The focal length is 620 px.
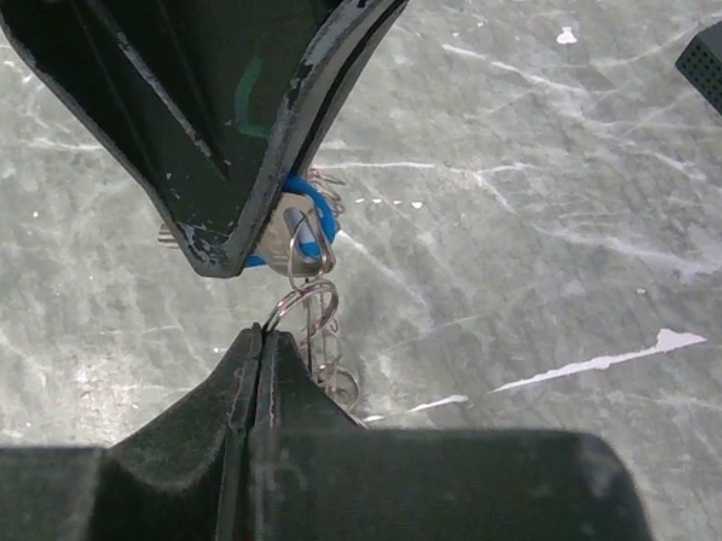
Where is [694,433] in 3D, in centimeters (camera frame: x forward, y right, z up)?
(29.2, 14.7, -7.3)

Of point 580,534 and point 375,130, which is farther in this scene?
point 375,130

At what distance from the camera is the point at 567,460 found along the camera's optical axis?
35 mm

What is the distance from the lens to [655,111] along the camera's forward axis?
0.35 metres

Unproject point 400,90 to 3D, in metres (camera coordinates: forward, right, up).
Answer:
(0.352, 0.021, 0.101)

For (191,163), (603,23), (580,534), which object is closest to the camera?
(580,534)

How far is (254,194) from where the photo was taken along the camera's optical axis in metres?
0.13

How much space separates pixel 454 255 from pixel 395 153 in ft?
0.22

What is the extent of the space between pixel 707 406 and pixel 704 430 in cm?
1.1

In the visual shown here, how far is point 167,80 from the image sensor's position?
0.11m

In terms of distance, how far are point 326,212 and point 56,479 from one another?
0.360 ft

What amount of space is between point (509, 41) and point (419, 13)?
55 mm

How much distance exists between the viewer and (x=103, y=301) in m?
0.31

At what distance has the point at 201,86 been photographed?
116mm

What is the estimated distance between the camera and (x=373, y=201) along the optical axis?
32.9 cm

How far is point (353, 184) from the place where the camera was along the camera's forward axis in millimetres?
332

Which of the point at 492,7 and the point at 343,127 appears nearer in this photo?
the point at 343,127

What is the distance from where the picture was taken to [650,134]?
0.34 metres

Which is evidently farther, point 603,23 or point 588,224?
point 603,23

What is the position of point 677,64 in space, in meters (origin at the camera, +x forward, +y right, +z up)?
(0.354, 0.170, 0.112)

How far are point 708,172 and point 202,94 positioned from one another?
0.30m

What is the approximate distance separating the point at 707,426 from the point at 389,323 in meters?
0.15

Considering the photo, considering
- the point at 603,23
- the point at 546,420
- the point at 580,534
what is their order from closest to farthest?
the point at 580,534
the point at 546,420
the point at 603,23
